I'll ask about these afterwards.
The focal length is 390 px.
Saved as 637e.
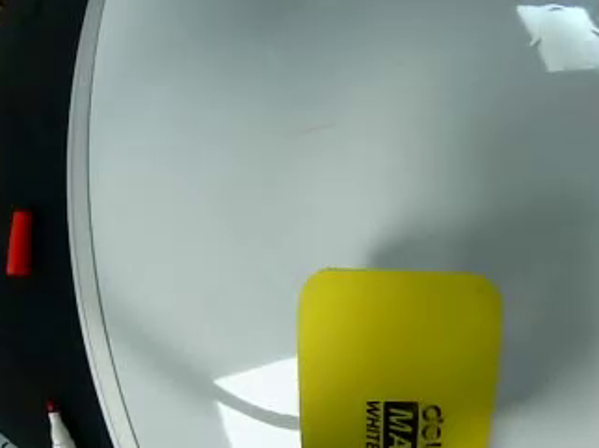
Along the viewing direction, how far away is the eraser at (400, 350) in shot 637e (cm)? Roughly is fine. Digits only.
8

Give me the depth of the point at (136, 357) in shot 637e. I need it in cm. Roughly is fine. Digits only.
17

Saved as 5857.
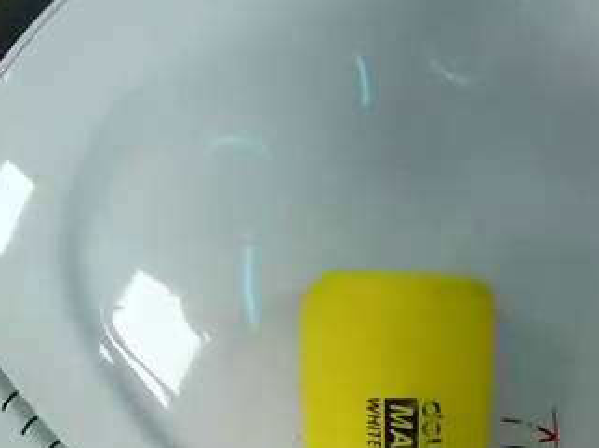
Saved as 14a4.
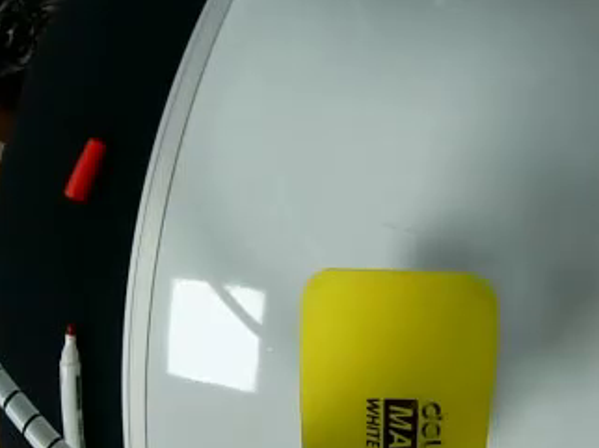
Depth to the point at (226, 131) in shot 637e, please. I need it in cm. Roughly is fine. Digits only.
18

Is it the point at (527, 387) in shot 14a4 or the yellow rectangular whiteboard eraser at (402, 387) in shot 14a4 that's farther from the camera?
point at (527, 387) in shot 14a4

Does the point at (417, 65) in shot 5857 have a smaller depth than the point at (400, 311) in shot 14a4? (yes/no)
No.

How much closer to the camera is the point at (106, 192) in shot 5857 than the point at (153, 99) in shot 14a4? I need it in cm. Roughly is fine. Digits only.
8

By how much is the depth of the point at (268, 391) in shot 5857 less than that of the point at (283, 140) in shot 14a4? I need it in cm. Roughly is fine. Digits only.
9

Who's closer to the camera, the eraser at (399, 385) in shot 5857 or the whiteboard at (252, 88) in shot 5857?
eraser

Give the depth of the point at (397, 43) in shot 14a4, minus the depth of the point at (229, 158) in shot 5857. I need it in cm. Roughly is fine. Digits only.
6

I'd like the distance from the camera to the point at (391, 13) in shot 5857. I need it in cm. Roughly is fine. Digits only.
16

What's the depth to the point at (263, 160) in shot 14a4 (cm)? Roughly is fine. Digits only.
20

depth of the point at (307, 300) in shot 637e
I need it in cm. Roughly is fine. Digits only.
9

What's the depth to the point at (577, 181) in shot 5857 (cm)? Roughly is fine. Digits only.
13

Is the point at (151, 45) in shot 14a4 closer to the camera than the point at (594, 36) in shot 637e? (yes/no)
No.

